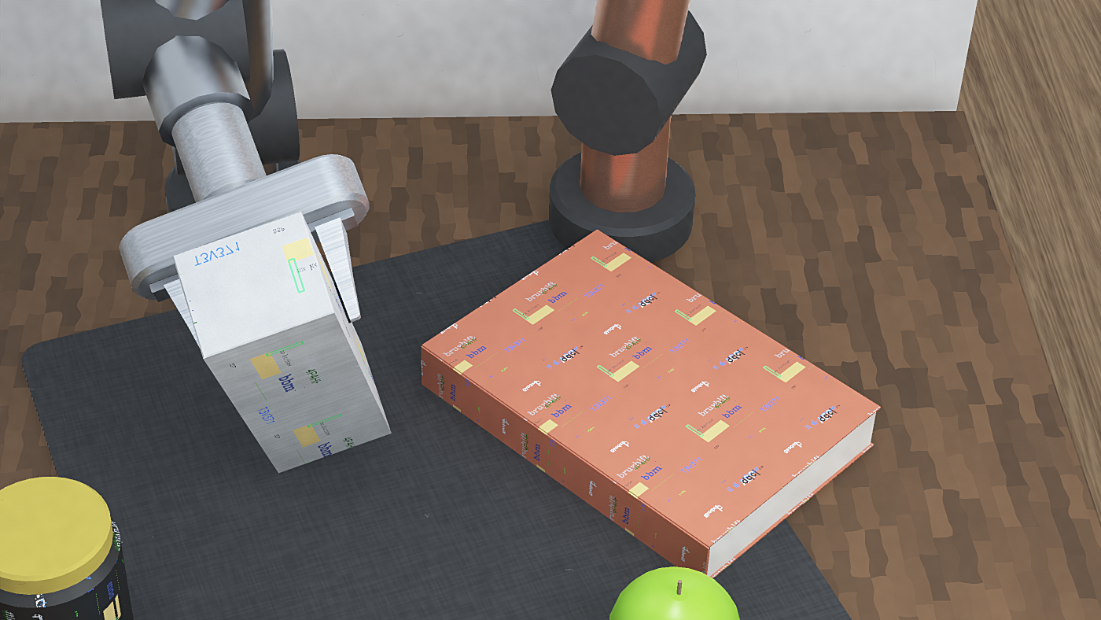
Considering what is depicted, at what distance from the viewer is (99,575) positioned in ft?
3.813

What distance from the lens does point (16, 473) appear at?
1341 millimetres

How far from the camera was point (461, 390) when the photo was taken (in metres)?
1.374

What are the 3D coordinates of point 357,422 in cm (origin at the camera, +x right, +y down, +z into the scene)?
(-11.7, 6.8, 128.5)

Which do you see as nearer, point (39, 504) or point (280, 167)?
point (39, 504)

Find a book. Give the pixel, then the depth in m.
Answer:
(649, 402), 1.349 m

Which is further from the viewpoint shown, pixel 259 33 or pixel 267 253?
pixel 259 33

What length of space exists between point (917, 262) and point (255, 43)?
49.6cm

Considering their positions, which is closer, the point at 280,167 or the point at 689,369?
the point at 689,369

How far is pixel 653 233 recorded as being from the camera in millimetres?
1480

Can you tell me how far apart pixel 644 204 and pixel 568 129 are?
0.283ft

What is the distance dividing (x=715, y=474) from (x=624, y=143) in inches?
10.00

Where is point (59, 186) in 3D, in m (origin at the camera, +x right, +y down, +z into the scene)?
(-0.360, -0.090, 1.555)

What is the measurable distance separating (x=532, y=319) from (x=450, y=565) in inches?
7.67

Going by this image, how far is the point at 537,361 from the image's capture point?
4.510ft

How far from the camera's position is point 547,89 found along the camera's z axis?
66.27 inches

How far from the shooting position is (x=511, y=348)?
138.3 cm

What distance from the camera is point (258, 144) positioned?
144.6 centimetres
